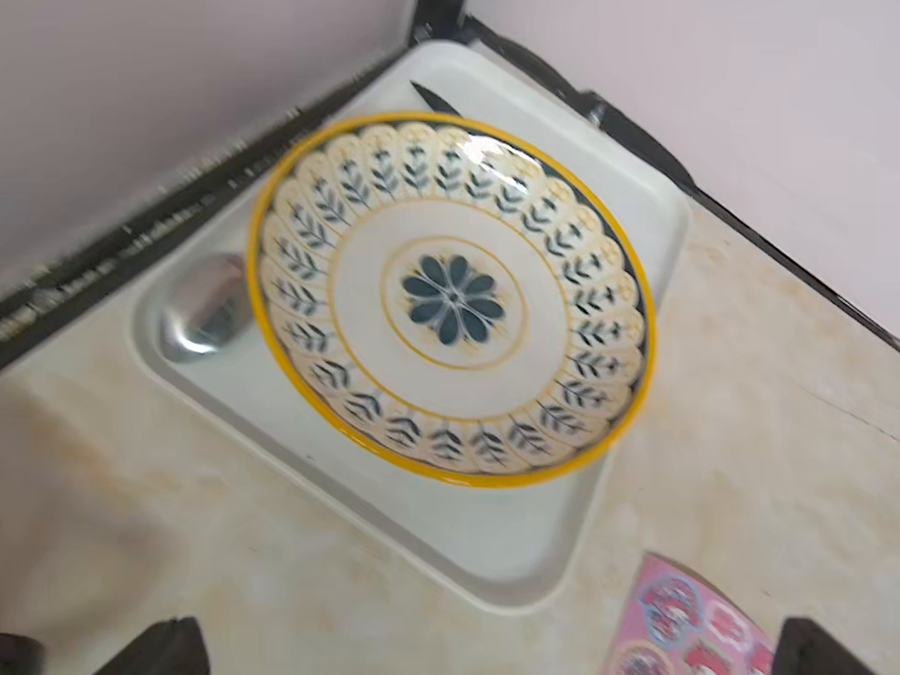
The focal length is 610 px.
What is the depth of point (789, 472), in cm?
33.8
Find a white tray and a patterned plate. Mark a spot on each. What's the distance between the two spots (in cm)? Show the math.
White tray: pixel (495, 541), depth ≈ 25.9 cm
Patterned plate: pixel (446, 278), depth ≈ 31.7 cm
Difference in the image plane ≈ 11.0 cm
Depth difference = 31.7 − 25.9 = 5.8 cm
Distance = √(difference in the image plane² + depth difference²) = √(11.0² + 5.8²) = 12.4 cm
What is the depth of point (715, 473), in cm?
32.0
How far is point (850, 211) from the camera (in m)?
0.448
